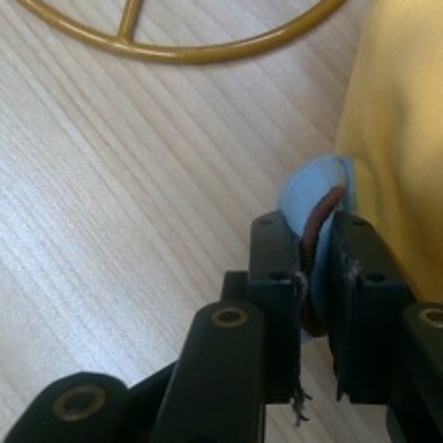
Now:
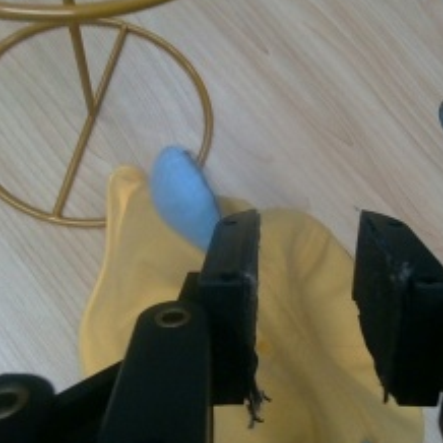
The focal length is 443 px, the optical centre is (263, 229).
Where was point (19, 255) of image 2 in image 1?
[65, 111]
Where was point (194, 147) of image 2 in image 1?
out of view
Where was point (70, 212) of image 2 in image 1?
[146, 34]
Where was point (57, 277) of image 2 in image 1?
[133, 151]
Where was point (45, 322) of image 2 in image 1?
[118, 228]
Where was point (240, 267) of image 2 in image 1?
on the gripper
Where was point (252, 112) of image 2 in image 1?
out of view
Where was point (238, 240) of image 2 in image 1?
on the gripper
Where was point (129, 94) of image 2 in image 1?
out of view
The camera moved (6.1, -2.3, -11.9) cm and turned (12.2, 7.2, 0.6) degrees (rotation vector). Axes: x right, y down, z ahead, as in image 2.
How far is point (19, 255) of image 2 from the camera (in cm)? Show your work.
Match in image 1: (65, 111)
Lens distortion: small
Corrected for the turn = (65, 111) rotated by (-12.2, -7.2, -0.6) degrees = (1, 206)
Shift in y = 206 - 255 = -49 px
Pixels from centre = 206 - 229 = -23 px
Depth = (focal length * move down - pixels from centre * move ahead) / shift = (443 * (-2.3) - (-23) * (-11.9)) / (-49) = (-1018.9 - 273.7) / (-49) = -1292.6 / (-49) = 26.4 cm
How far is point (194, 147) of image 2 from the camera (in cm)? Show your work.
Match in image 1: out of view, so can't triangulate
Depth by eye ~ 31.0 cm
